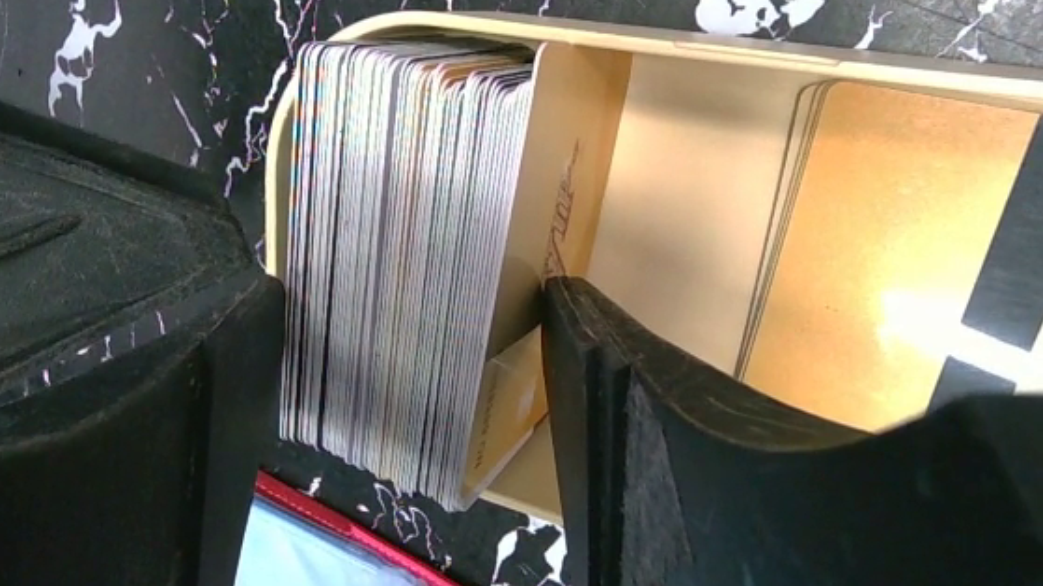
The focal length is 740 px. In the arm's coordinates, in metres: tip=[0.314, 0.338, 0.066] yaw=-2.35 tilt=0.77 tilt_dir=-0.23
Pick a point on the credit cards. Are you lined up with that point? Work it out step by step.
Credit cards: at (405, 219)
Going straight down, the gripper lands at: (412, 287)
Gap right in the image ≈ 0.006 m
Gap up in the image ≈ 0.018 m
Image right, in the arm's axes = (cos(yaw), sin(yaw)) = (cos(-2.35), sin(-2.35)) = (-0.703, -0.711)
Image up, in the arm's axes = (-sin(yaw), cos(yaw)) = (0.711, -0.703)
Move = gap right × image right + gap up × image up = 0.006 × (-0.703, -0.711) + 0.018 × (0.711, -0.703) = (0.009, -0.017) m
New position = tip + move = (0.314, 0.338) + (0.009, -0.017) = (0.323, 0.321) m
Distance to move = √(0.009² + (-0.017)²) = 0.019 m
Lined up (within 0.02 m)? 0.019 < 0.02, so yes
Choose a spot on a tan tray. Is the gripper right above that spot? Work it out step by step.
Tan tray: at (676, 142)
Going straight down, the gripper lands at: (412, 287)
Gap right in the image ≈ 0.044 m
Gap up in the image ≈ 0.027 m
Image right, in the arm's axes = (cos(yaw), sin(yaw)) = (cos(-2.35), sin(-2.35)) = (-0.703, -0.711)
Image up, in the arm's axes = (-sin(yaw), cos(yaw)) = (0.711, -0.703)
Move = gap right × image right + gap up × image up = 0.044 × (-0.703, -0.711) + 0.027 × (0.711, -0.703) = (-0.012, -0.050) m
New position = tip + move = (0.314, 0.338) + (-0.012, -0.050) = (0.302, 0.288) m
Distance to move = √((-0.012)² + (-0.050)²) = 0.051 m
Lined up (within 0.02 m)? 0.051 ≥ 0.02, so no
